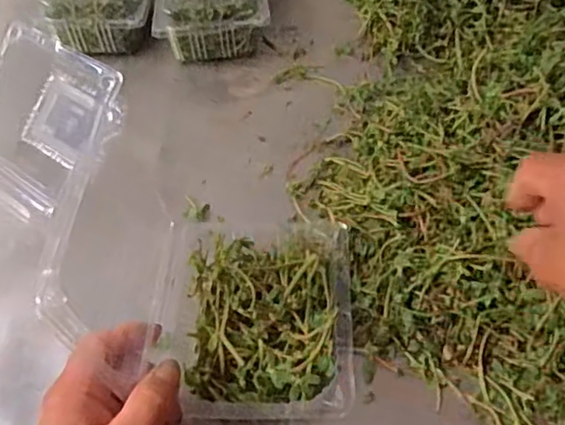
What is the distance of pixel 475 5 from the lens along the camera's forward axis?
2.061 feet

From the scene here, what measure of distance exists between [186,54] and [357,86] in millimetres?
176

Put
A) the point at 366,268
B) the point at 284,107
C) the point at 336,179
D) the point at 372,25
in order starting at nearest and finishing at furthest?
1. the point at 366,268
2. the point at 336,179
3. the point at 284,107
4. the point at 372,25

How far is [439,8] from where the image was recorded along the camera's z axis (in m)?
0.61

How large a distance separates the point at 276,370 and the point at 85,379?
0.11 metres

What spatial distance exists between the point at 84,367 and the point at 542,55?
16.69 inches

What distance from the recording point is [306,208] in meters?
0.47

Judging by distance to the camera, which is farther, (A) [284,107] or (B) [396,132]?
(A) [284,107]

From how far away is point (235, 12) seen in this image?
0.58 meters

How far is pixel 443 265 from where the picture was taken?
39.6 cm

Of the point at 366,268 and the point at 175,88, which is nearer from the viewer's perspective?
the point at 366,268

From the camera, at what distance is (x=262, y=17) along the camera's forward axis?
572mm

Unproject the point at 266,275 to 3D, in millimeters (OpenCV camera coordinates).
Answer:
(-11, 42, 391)

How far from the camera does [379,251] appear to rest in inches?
16.67

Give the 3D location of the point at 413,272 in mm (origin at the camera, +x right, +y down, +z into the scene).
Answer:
(89, 41, 402)

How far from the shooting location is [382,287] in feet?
1.33

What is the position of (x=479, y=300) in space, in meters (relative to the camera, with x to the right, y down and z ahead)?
(0.128, 0.057, 0.386)

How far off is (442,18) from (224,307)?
1.322 feet

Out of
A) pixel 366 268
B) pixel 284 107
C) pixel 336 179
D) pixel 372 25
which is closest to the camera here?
pixel 366 268

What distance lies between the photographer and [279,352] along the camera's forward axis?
0.36 meters

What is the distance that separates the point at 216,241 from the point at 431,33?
1.142ft

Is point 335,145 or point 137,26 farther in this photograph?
point 137,26

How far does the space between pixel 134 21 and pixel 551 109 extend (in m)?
0.39
